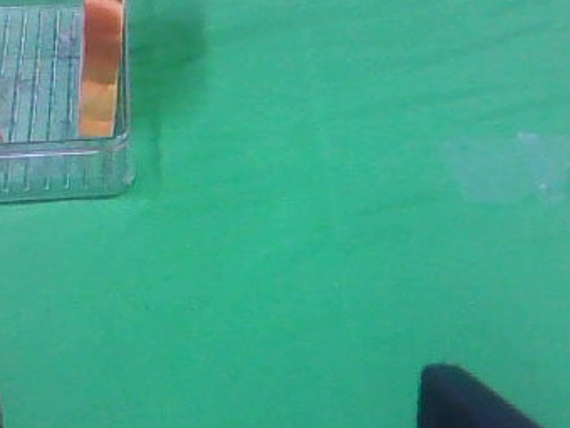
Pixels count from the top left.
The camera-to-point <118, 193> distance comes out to 0.451 m.
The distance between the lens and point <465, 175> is 0.478 m.
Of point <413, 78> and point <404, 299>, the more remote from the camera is point <413, 78>.
